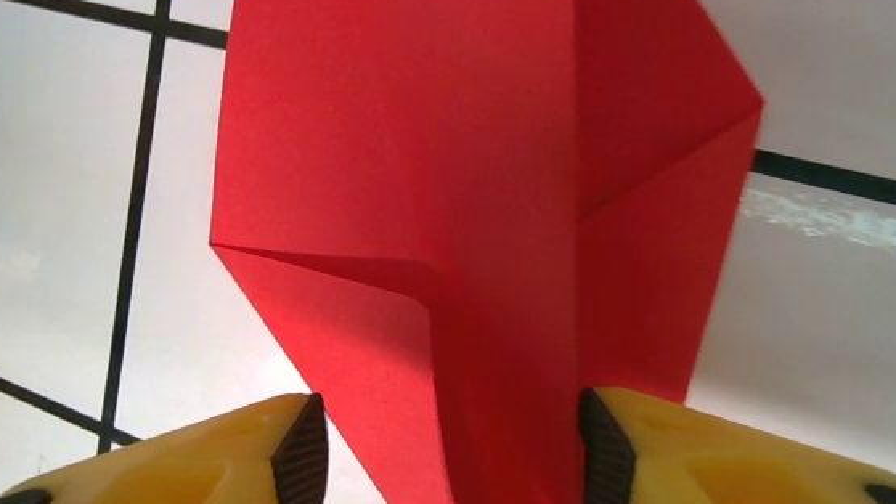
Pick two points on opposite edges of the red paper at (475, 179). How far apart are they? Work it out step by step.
Real size ~ 10.1 cm
Edges: (219, 148), (732, 212)
Apparent size = sqrt((732 - 219)**2 + (212 - 148)**2) = 517 px
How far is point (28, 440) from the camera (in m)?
0.165
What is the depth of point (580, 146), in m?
0.105
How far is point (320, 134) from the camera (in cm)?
12.2
